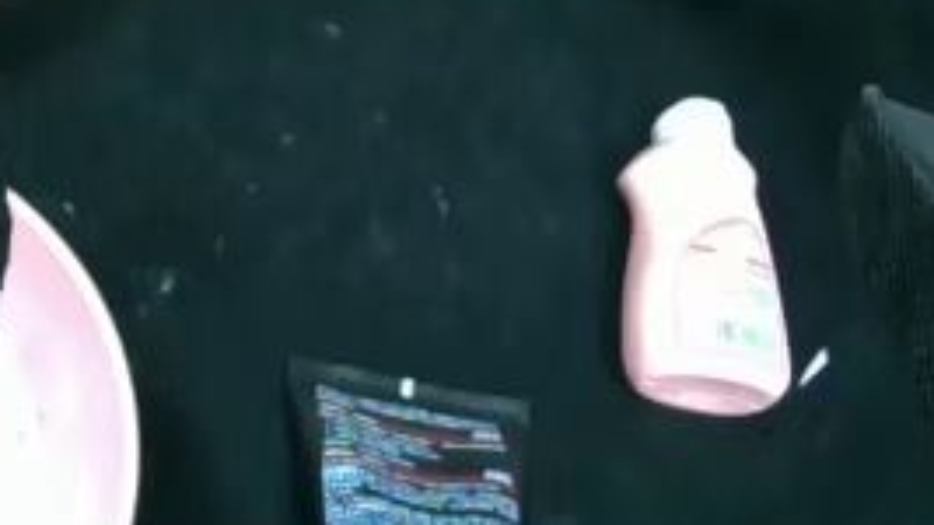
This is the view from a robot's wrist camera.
the pale pink bottle breadth (millimeters): 46
